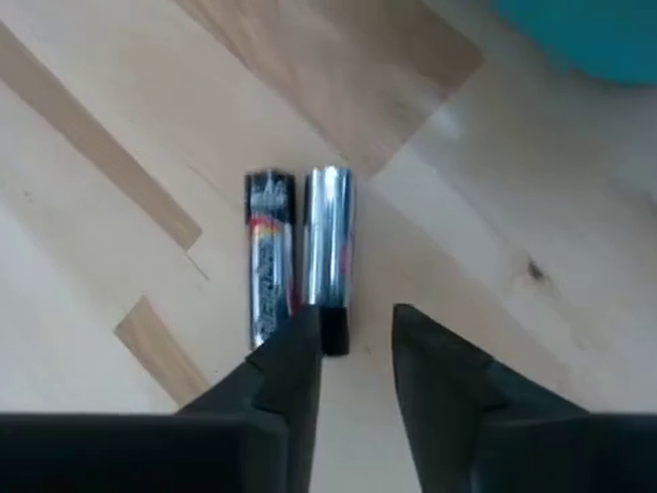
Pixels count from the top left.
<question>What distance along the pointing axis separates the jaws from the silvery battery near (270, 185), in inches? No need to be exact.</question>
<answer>1 in</answer>
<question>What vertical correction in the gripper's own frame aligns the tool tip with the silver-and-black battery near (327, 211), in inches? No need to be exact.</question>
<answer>up: 1 in</answer>
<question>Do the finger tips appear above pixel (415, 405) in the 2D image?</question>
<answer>yes</answer>
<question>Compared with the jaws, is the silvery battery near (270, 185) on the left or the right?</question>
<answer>left</answer>
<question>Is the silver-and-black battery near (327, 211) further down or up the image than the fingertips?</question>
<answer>up</answer>
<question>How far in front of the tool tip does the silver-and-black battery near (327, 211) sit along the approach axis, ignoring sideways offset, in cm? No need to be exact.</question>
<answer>2 cm</answer>
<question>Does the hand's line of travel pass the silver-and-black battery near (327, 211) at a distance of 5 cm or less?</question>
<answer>yes</answer>
